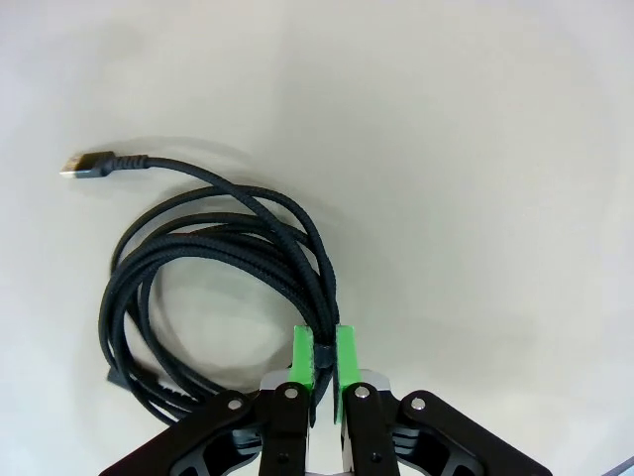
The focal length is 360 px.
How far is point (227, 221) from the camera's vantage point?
16.0 centimetres

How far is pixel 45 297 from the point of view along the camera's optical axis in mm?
194

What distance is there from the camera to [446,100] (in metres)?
0.141

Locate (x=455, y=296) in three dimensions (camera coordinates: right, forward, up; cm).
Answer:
(7.0, 17.3, -2.5)

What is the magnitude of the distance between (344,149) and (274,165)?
0.102 ft

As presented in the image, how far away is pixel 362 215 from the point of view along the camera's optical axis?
0.531 ft

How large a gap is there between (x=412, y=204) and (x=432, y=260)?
1.16 inches

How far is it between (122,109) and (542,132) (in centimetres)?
20.0

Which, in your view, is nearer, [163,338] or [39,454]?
[163,338]

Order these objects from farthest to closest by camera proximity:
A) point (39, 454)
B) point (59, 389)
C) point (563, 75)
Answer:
1. point (39, 454)
2. point (59, 389)
3. point (563, 75)

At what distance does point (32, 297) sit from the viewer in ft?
0.639

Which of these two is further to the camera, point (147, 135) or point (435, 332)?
point (435, 332)

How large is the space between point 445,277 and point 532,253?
49 mm

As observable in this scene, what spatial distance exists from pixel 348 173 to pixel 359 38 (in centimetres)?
5.9

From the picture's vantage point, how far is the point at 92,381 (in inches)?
8.53

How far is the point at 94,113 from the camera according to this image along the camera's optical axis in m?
0.150

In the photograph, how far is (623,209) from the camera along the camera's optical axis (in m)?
0.150

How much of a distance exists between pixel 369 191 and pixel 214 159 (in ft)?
0.232

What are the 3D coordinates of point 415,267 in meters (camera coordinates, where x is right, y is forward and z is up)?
(0.047, 0.169, -0.010)

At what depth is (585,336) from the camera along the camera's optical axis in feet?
0.587

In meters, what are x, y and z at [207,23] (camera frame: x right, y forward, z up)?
(-0.048, 0.133, 0.098)

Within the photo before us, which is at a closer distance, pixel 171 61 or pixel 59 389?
pixel 171 61

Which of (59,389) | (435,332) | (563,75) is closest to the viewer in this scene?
(563,75)
